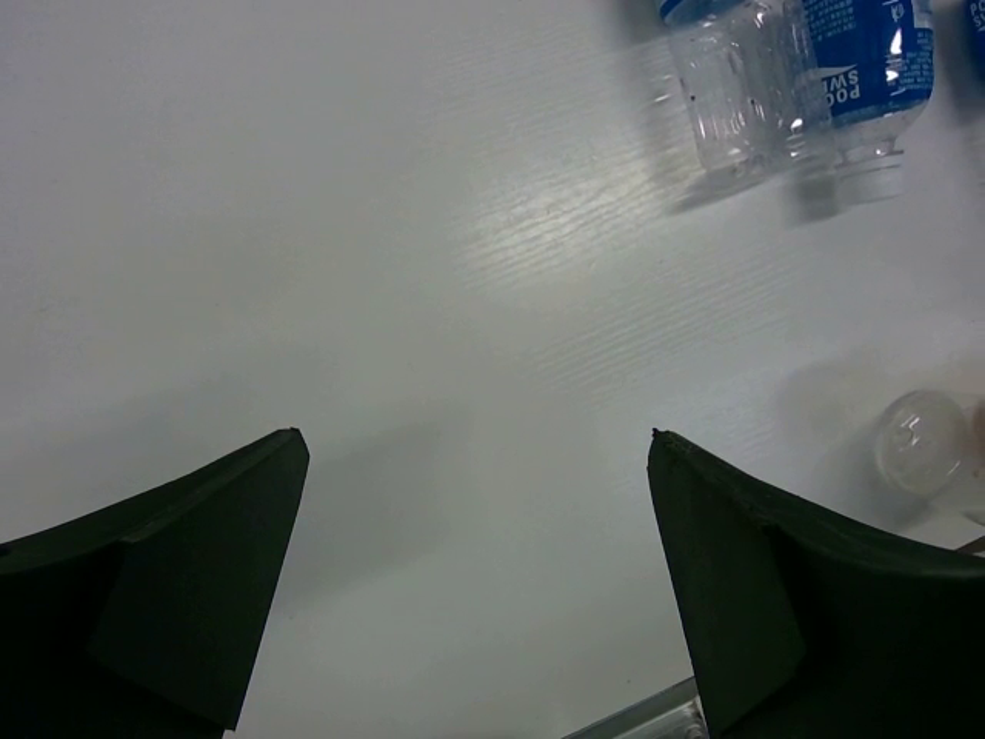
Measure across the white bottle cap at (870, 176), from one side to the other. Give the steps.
True size ≈ 2.1 cm
Opposite edges: (867, 161), (875, 200)
Size in pixels = √((875 − 867)² + (200 − 161)²) = 40 px
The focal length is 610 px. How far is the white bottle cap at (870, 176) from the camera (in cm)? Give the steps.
Distance from the camera = focal length × true size ÷ size in pixels = 610 × 2.1 ÷ 40 = 32.0 cm
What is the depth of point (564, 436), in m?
0.35
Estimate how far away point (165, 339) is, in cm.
31.0
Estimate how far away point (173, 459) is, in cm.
31.7
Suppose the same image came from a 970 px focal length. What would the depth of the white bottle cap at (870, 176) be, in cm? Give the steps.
Distance from the camera = focal length × true size ÷ size in pixels = 970 × 2.1 ÷ 40 = 50.9 cm
